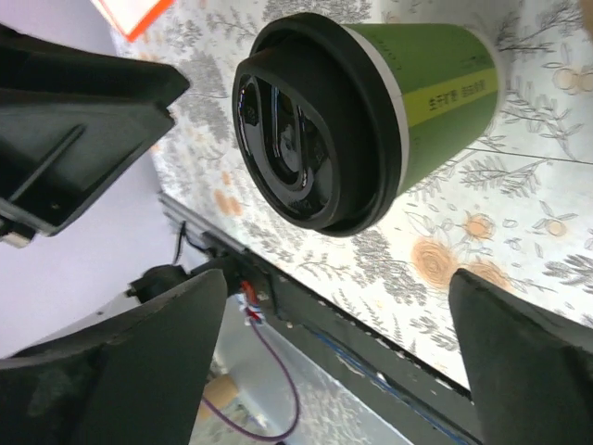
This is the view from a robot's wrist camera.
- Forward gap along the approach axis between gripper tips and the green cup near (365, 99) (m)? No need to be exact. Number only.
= 0.03
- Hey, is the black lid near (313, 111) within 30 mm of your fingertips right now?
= No
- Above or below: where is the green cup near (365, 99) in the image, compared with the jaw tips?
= Above
